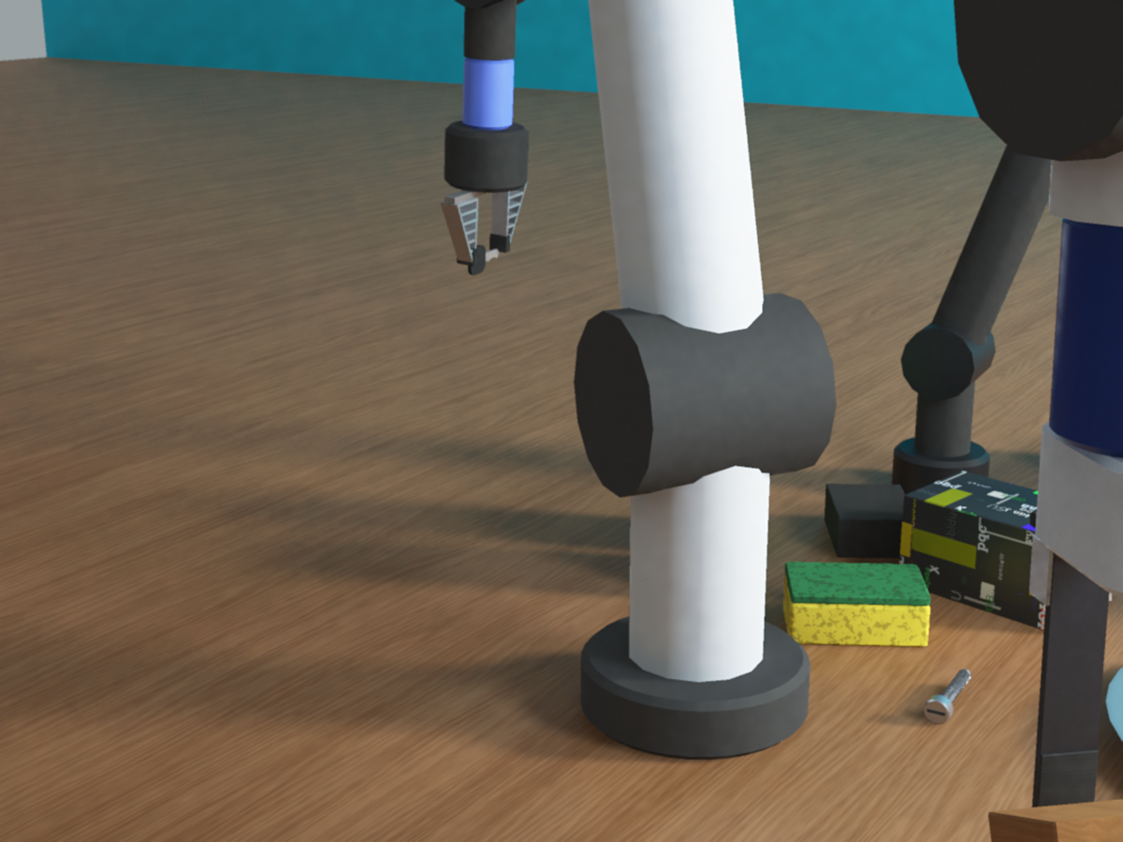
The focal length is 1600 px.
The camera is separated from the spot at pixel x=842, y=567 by 103.2 cm.
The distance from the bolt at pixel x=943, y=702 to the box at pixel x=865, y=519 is 25.0 cm.
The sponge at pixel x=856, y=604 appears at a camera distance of 99.0 cm.
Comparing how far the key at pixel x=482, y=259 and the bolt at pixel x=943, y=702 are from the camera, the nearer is the bolt.
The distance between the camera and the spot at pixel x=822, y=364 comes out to 83.7 cm.
